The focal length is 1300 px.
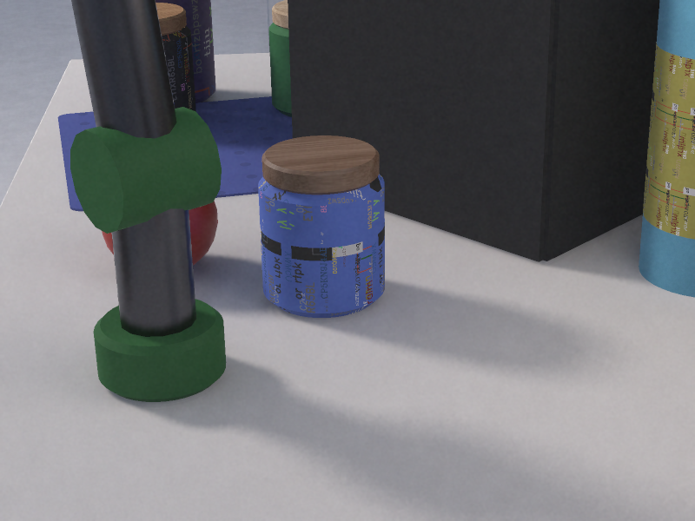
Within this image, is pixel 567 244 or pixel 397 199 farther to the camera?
pixel 397 199

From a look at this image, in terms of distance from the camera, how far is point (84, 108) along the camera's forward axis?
4.093 ft

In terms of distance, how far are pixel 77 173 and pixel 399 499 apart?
246mm

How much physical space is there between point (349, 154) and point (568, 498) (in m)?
0.273

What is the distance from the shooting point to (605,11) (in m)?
0.858

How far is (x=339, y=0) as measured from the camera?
94.9 centimetres

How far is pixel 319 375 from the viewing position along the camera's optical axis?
74.9 centimetres

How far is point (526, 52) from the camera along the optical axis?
842 millimetres

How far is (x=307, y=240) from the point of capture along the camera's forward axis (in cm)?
79.2

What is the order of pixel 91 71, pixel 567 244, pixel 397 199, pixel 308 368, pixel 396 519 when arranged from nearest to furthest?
pixel 396 519 → pixel 91 71 → pixel 308 368 → pixel 567 244 → pixel 397 199

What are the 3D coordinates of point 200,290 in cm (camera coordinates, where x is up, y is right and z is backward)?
(-2.0, -9.7, -86.0)

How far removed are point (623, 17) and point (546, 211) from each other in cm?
14.0

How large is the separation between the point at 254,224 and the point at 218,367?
0.244 m

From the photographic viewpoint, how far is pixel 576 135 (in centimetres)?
87.3

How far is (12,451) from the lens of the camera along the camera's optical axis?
679 millimetres

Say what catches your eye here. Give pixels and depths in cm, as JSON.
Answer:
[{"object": "jar", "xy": [322, 226], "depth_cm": 78.7}]

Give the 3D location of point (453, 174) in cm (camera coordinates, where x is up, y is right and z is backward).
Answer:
(6.1, 7.5, -92.0)

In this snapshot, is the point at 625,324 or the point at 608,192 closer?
the point at 625,324
